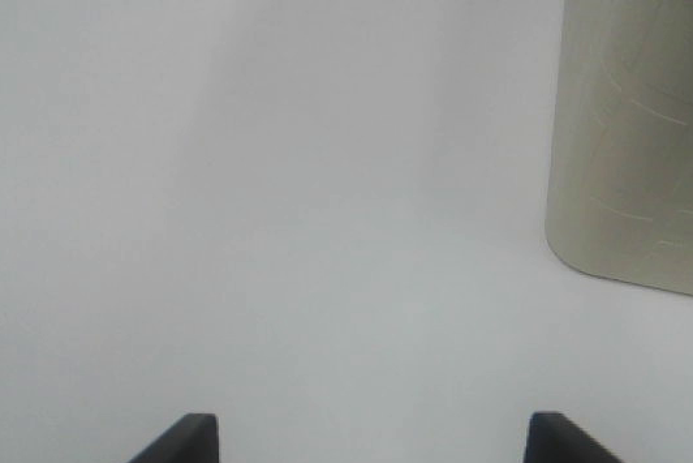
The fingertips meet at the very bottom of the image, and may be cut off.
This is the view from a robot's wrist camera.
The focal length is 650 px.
How far forward is the beige container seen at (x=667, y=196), measured from the fingertips along where the gripper points?

approx. 20.5 cm

lateral delta fingertips to the beige container

right 14.6 cm

by how far is the beige container above or below the gripper axis in the wrist cam image

up 0.2 cm

